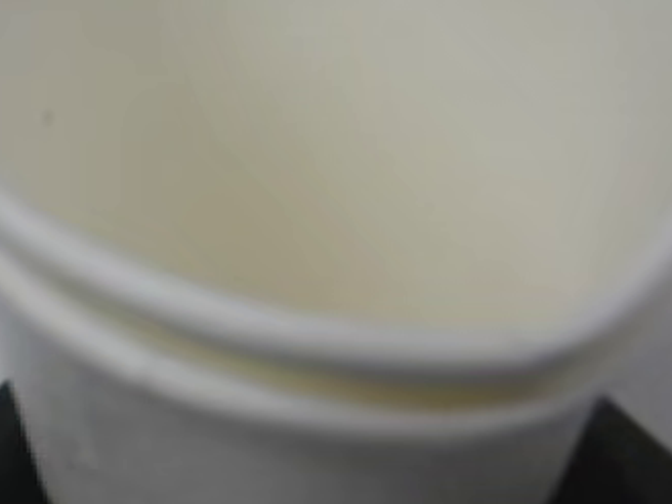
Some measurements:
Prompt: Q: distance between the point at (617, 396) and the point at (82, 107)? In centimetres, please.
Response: I'd say 11.4 centimetres.

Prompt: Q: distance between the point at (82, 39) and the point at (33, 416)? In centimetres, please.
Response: I'd say 4.0 centimetres.

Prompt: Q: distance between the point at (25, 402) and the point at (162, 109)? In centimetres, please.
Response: I'd say 3.9 centimetres.

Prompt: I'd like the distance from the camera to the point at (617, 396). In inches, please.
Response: It's about 7.2 inches away.

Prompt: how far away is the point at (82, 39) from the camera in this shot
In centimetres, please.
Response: 10.7 centimetres, roughly.

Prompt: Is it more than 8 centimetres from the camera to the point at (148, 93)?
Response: Yes.

